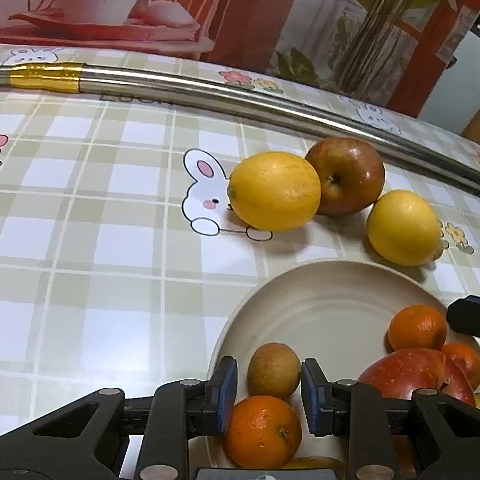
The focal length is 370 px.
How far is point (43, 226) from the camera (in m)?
0.199
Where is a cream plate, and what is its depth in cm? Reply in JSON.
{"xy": [332, 310], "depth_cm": 22.8}
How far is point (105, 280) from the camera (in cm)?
19.5
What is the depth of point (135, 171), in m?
0.253
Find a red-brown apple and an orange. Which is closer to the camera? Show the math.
Red-brown apple: at (351, 170), depth ≈ 25.5 cm
Orange: at (263, 432), depth ≈ 13.5 cm
Comparison: 13.5 < 25.5
Answer: orange
